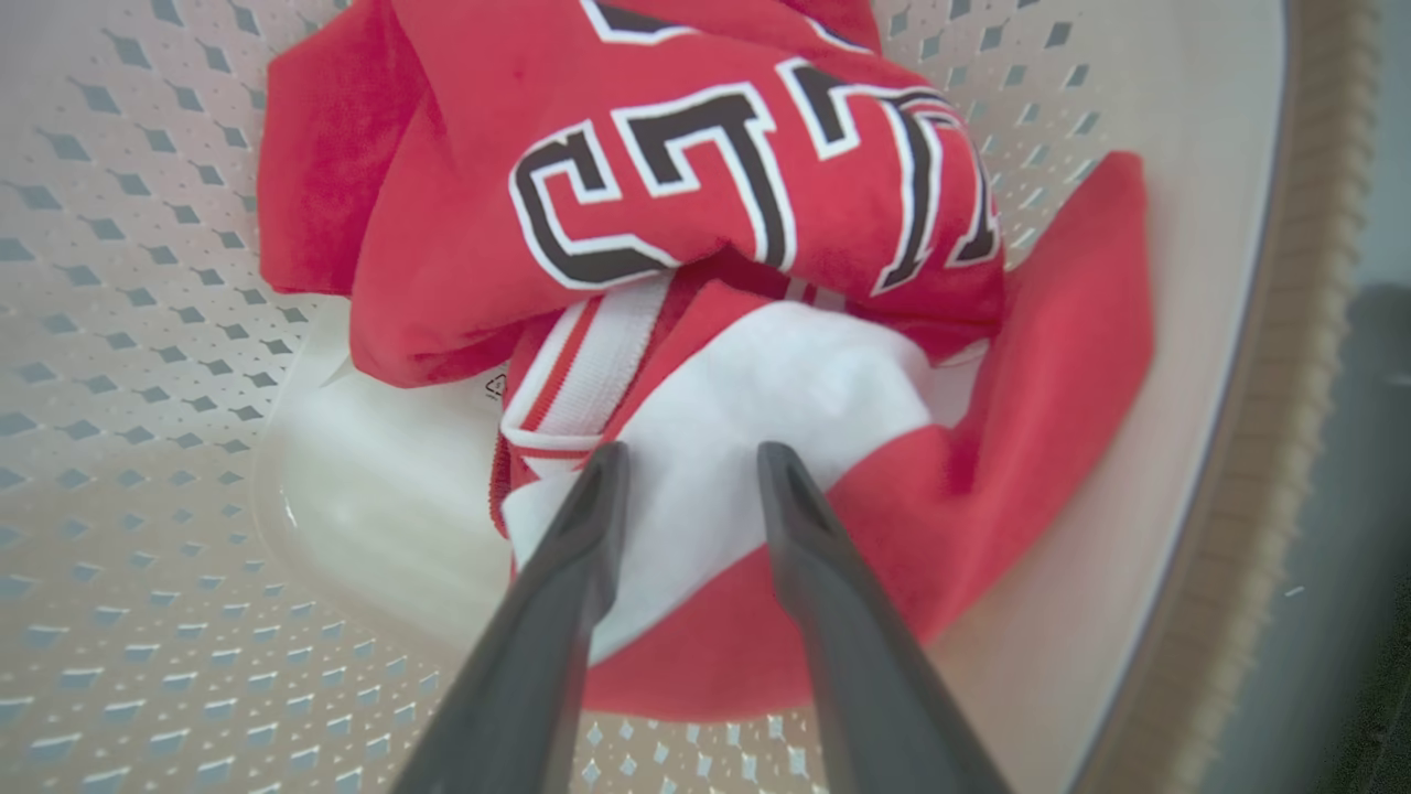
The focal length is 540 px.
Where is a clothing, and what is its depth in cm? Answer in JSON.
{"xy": [644, 196], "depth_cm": 9.8}
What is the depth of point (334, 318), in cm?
17.9
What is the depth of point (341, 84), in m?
0.135
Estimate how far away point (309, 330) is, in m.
0.178
